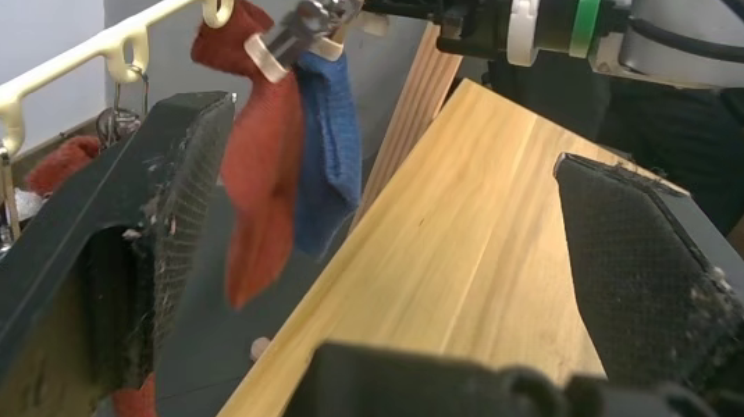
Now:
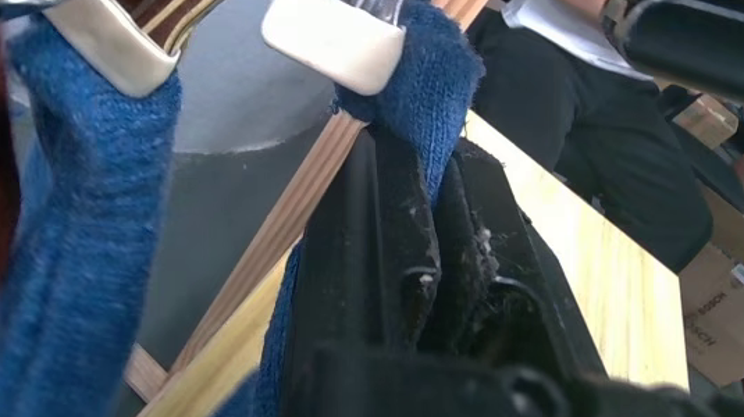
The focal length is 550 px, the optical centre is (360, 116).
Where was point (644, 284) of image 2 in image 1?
hidden
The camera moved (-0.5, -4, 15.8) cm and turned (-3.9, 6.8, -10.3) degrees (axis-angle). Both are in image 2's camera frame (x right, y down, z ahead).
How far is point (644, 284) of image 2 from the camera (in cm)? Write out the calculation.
Same point in image 1: hidden, so can't triangulate
Estimated depth: about 37.9 cm
